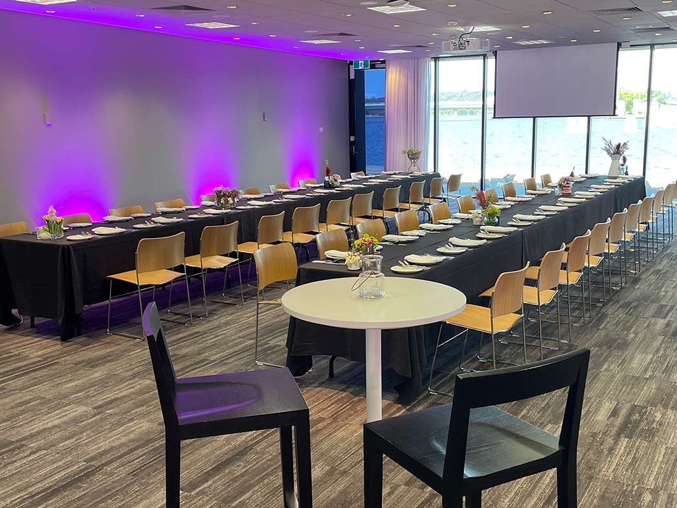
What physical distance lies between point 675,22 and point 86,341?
953cm

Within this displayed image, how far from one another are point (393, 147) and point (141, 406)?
12448 millimetres

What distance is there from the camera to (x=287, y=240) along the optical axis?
8.15 metres

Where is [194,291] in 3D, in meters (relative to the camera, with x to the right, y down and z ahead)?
(-1.64, 0.43, 7.79)

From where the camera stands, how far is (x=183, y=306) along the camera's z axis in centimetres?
721

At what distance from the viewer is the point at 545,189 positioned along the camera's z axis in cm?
997

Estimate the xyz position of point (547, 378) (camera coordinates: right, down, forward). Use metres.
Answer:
(0.68, 0.40, 2.20)

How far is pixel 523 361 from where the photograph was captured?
5399 mm

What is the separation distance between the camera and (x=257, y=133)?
43.2ft

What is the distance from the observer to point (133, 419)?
4381mm

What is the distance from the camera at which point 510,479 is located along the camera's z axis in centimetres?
229

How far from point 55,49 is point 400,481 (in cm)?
803

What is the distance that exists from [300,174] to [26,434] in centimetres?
1071

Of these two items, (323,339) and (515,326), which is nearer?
(323,339)

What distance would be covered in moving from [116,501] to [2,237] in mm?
3847

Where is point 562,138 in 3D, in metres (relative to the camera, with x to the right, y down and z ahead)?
(4.98, -2.56, 15.06)

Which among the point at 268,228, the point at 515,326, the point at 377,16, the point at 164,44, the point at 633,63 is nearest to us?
the point at 515,326

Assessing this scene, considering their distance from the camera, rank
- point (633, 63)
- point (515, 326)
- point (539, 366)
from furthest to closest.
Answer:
point (633, 63) → point (515, 326) → point (539, 366)

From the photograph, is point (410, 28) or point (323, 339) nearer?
point (323, 339)

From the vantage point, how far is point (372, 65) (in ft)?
52.4

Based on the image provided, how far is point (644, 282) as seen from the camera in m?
7.81

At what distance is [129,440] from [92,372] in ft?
4.43
